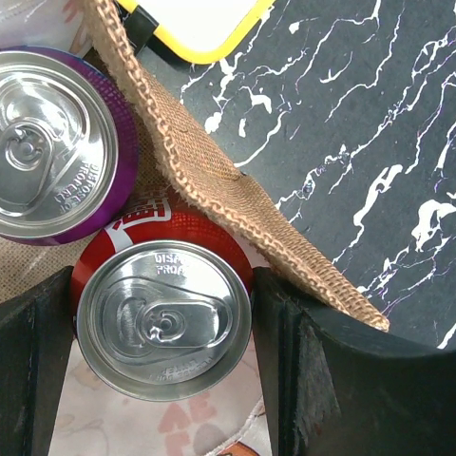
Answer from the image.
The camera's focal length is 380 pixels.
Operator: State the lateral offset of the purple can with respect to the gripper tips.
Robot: 37 millimeters left
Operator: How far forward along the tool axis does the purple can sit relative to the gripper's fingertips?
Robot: 7 millimeters
